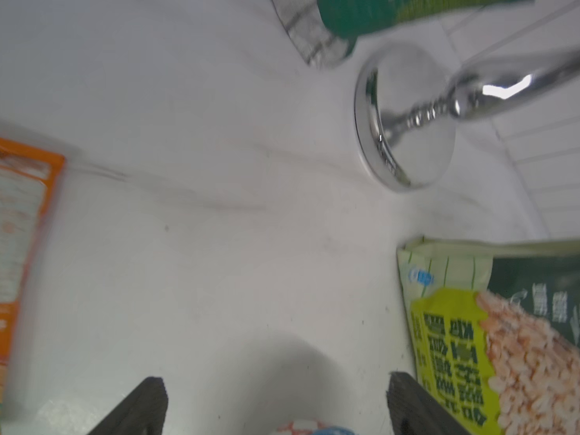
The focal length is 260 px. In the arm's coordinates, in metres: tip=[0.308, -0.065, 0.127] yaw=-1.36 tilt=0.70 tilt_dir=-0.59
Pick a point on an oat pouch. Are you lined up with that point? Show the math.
Oat pouch: at (518, 314)
Where the gripper would land if lowered vertically: (182, 309)
Gap right in the image ≈ 0.258 m
Gap up in the image ≈ -0.016 m
Image right, in the arm's axes = (cos(yaw), sin(yaw)) = (cos(-1.36), sin(-1.36)) = (0.209, -0.978)
Image up, in the arm's axes = (-sin(yaw), cos(yaw)) = (0.978, 0.209)
Move = gap right × image right + gap up × image up = 0.258 × (0.209, -0.978) + (-0.016) × (0.978, 0.209) = (0.038, -0.256) m
New position = tip + move = (0.308, -0.065) + (0.038, -0.256) = (0.346, -0.321) m
Distance to move = √(0.038² + (-0.256)²) = 0.259 m
Lined up (within 0.02 m)? 0.259 ≥ 0.02, so no
